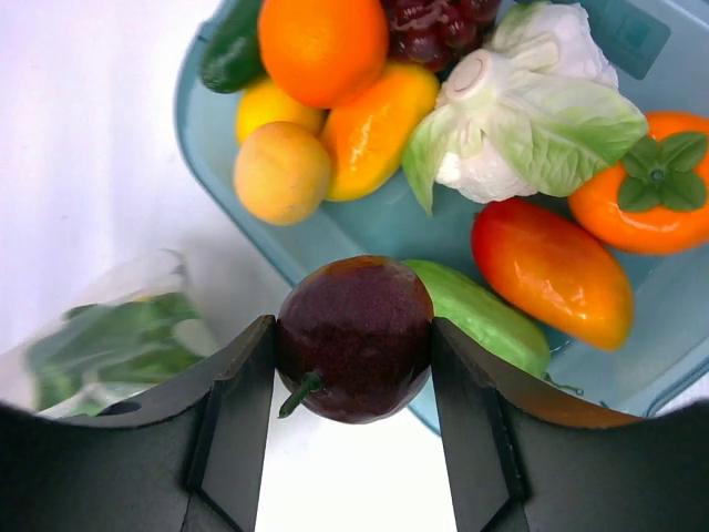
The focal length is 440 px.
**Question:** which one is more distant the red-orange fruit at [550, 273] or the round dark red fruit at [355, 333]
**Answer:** red-orange fruit

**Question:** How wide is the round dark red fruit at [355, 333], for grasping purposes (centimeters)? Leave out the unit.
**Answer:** 4.8

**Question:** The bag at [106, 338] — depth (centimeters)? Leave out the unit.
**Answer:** 23.1

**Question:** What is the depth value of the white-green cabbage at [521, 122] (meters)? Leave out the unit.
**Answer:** 0.222

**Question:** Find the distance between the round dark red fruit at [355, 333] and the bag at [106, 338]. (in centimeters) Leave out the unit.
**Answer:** 17.0

